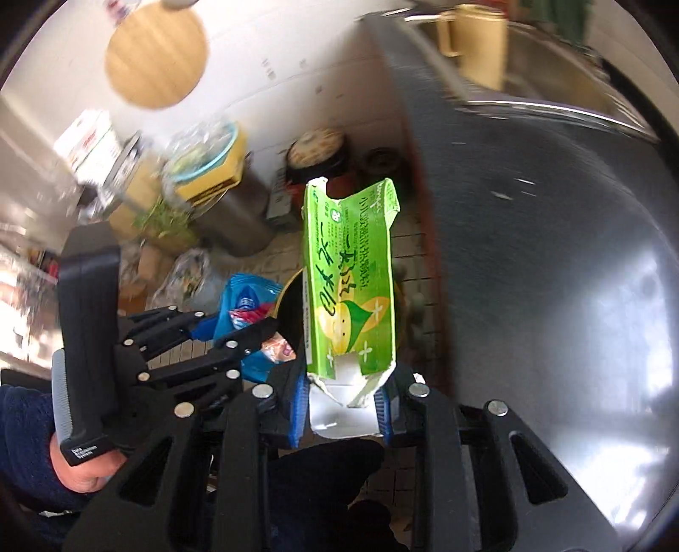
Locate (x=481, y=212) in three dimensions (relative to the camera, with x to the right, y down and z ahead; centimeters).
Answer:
(10.3, -4.9, 16.8)

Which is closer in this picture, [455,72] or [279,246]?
[455,72]

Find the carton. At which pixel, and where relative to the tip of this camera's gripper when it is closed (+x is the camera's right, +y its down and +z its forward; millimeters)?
[350, 280], offset (3, -35, -20)

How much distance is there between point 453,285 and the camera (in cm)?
15.8

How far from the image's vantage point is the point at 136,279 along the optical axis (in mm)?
1104

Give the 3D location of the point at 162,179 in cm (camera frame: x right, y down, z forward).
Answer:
(-67.6, -37.4, 75.9)

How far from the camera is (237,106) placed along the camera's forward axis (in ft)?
2.703

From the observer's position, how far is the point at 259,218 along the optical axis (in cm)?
109.6

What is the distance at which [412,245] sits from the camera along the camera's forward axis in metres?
1.012

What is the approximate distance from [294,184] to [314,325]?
96.3cm

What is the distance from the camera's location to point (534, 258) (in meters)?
0.144

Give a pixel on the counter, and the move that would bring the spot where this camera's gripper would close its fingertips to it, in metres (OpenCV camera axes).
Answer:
[531, 255], offset (0.131, -0.053, 0.017)

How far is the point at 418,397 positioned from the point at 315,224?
8.1cm

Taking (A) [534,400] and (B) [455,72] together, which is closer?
(A) [534,400]

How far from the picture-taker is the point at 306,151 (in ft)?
2.901

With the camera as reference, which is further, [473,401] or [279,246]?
[279,246]

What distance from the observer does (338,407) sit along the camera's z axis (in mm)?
92

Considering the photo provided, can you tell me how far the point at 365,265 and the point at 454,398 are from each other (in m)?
0.100

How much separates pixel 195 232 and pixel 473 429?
3.739ft
